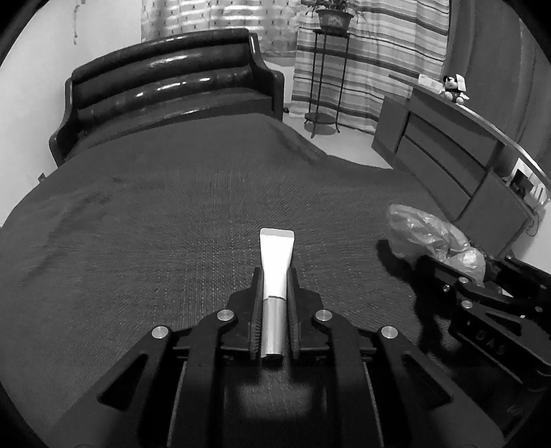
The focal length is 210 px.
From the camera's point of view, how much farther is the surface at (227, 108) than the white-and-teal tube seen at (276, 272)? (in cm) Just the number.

118.5

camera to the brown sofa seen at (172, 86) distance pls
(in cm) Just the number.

130.9

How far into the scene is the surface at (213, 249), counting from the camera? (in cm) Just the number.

15.7

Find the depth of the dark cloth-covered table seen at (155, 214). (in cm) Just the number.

17.9

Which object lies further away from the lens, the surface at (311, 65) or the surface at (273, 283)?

surface at (311, 65)

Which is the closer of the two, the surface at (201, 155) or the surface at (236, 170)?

surface at (236, 170)

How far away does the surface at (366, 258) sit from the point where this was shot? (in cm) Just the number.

15.8

